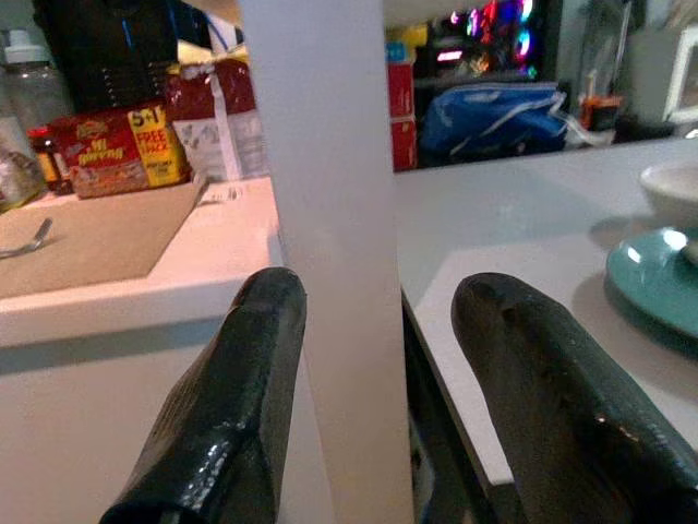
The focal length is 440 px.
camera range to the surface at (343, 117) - 30.7 cm
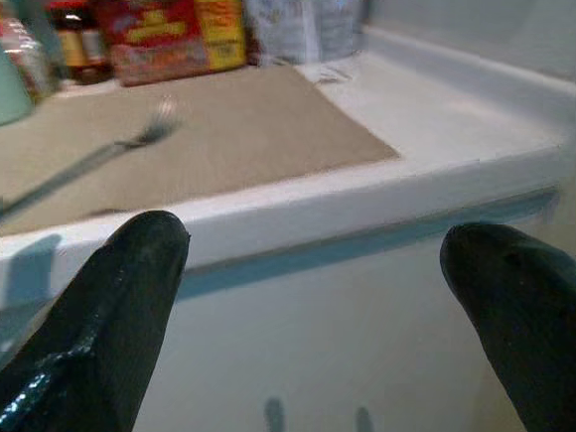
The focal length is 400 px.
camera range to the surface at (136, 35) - 49.6 cm
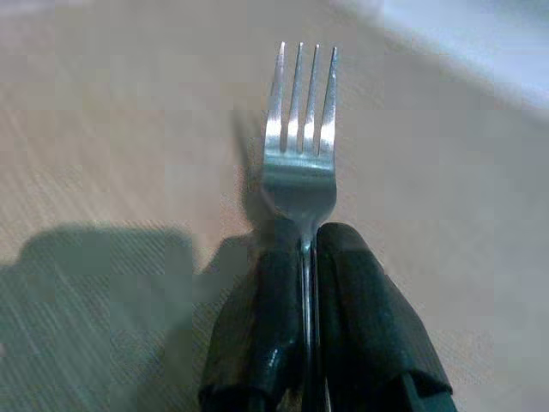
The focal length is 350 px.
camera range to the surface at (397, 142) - 16.8 cm
